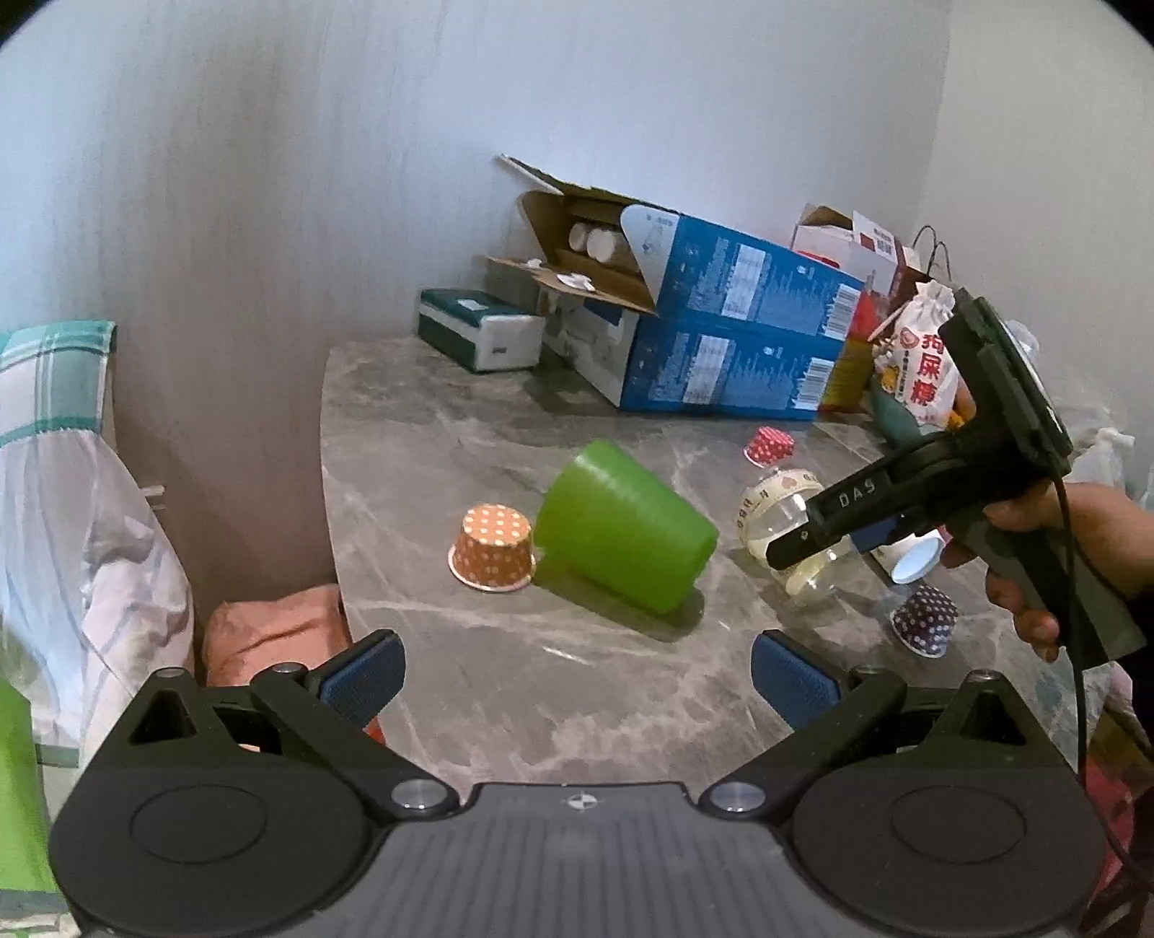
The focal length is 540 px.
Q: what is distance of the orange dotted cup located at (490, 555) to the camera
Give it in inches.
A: 10.6
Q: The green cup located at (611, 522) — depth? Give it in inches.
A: 10.4
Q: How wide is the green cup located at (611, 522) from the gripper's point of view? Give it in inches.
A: 3.3
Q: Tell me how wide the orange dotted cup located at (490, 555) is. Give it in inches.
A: 1.7
